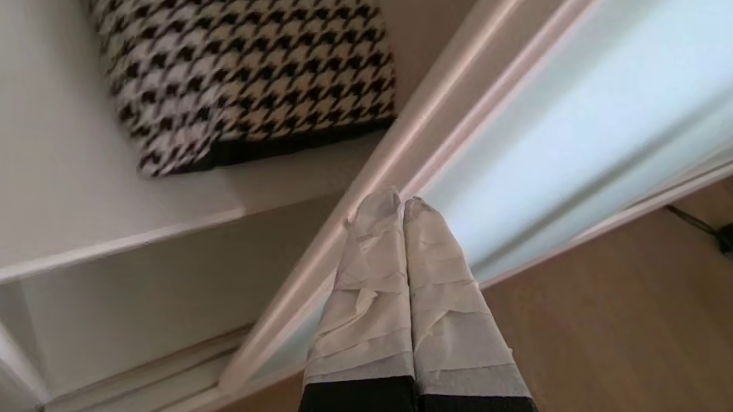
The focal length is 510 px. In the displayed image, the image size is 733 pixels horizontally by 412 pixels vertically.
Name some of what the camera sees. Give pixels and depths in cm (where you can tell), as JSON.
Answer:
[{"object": "door", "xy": [627, 85]}, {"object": "cushion", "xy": [239, 47], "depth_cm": 41.9}]

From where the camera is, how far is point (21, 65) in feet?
1.423

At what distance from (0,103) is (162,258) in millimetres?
467

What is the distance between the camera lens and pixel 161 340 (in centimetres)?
76.7

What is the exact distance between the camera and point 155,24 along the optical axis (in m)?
0.410

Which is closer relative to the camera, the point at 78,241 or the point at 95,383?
the point at 78,241

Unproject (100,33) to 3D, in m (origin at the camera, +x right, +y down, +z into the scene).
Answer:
(-0.230, -0.150, 0.439)

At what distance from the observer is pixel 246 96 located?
1.357 ft

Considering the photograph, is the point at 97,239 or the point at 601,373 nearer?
the point at 97,239

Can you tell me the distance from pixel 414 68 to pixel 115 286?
579 millimetres

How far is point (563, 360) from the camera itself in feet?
4.102

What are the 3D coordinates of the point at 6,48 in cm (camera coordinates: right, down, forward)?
(-31.3, -13.7, 43.7)

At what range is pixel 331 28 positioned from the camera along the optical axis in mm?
457

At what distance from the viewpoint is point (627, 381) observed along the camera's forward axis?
1.287m

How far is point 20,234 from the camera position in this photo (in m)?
0.362

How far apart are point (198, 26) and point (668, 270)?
61.04 inches

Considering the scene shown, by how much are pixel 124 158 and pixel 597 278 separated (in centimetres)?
136.1

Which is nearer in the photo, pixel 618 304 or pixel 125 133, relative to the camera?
pixel 125 133
